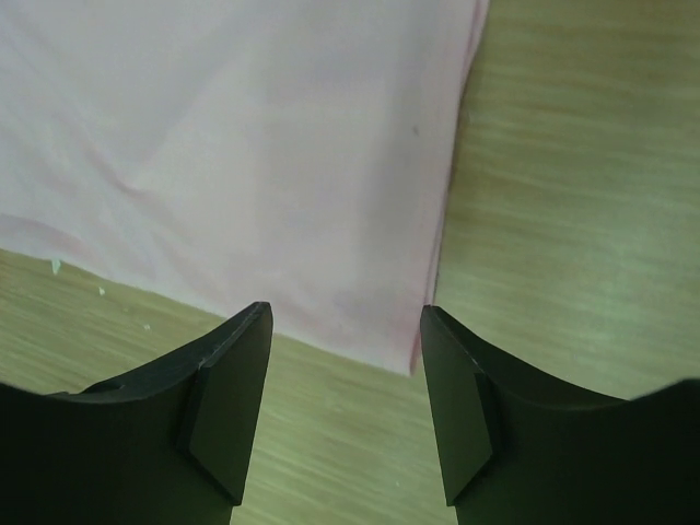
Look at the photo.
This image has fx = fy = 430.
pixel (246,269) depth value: 11 in.
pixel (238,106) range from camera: 9 in.
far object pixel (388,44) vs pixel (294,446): Pixel (294,446).
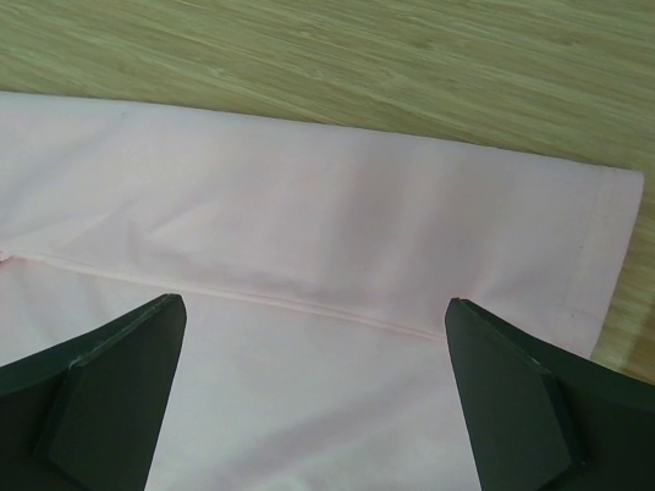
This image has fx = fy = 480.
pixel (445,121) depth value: 10 in.
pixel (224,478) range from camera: 11 in.
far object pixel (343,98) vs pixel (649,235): Pixel (343,98).
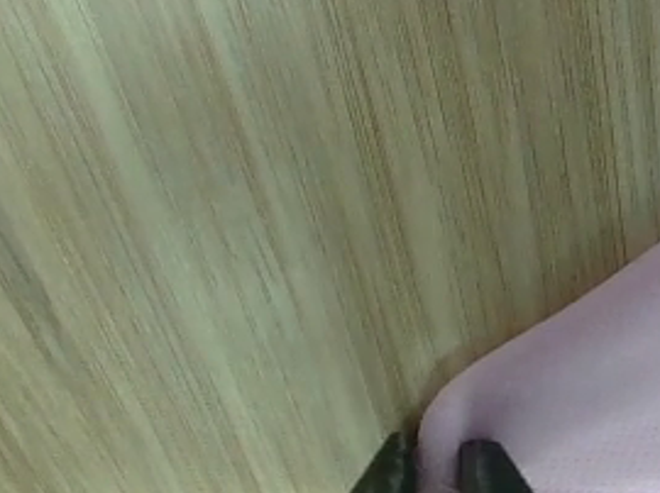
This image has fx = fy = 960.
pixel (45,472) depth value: 6 in.
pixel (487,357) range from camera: 5 in.
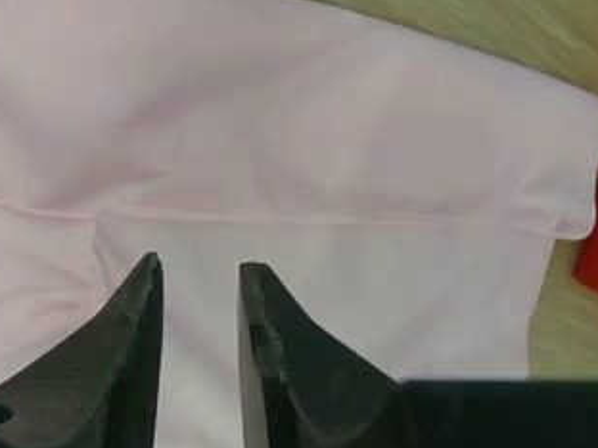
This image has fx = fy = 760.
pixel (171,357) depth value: 15 in.
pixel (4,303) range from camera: 12 in.
